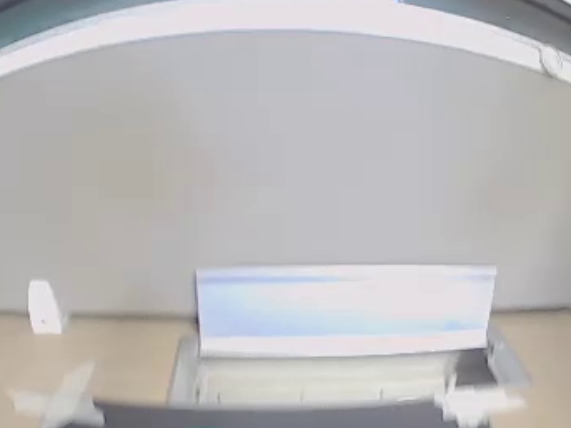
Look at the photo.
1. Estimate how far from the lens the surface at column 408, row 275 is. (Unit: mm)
456 millimetres
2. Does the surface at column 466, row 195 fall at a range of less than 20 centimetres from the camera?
no
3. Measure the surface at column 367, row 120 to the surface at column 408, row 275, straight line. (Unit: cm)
15.9 centimetres
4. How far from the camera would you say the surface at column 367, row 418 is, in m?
0.353 metres
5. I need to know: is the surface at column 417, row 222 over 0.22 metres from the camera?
yes
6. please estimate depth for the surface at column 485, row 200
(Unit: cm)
44.0 centimetres
